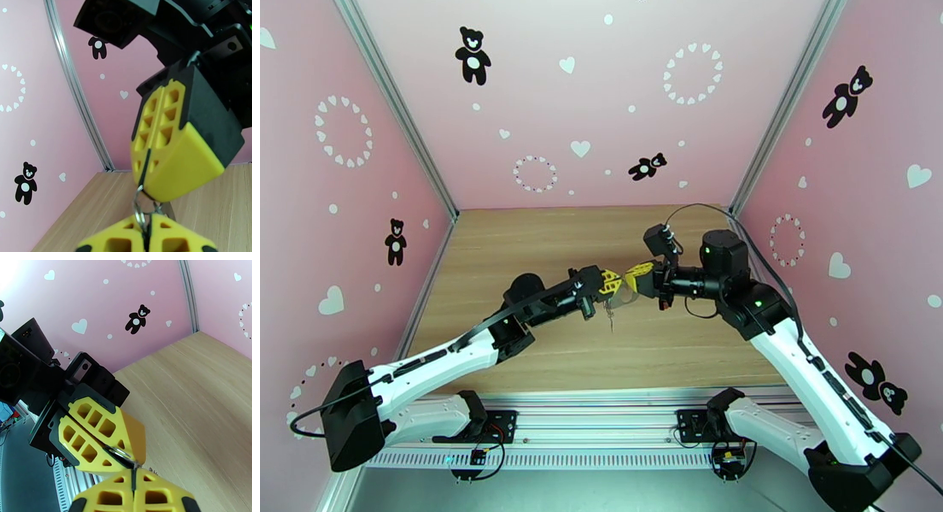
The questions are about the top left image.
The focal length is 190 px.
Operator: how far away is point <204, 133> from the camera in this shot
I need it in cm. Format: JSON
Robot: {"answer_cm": 8.5}
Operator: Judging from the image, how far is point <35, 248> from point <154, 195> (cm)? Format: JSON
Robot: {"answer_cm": 66.6}
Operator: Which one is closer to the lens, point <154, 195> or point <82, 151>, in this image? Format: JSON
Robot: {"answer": "point <154, 195>"}
